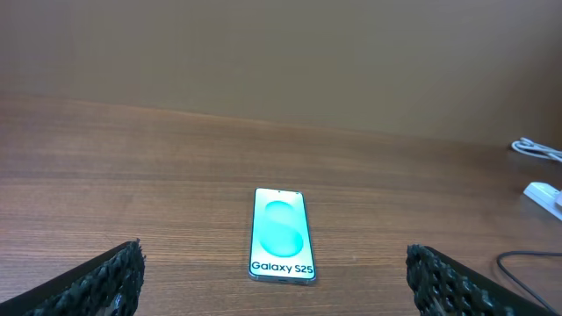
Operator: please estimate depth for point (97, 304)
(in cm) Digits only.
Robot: 7.5
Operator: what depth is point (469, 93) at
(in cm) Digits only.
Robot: 66.2
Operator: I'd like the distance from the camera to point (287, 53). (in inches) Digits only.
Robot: 21.7
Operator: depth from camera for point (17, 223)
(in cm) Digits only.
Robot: 28.7
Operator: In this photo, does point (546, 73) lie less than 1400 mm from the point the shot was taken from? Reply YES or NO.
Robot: YES
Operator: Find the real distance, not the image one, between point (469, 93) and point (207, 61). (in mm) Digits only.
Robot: 594
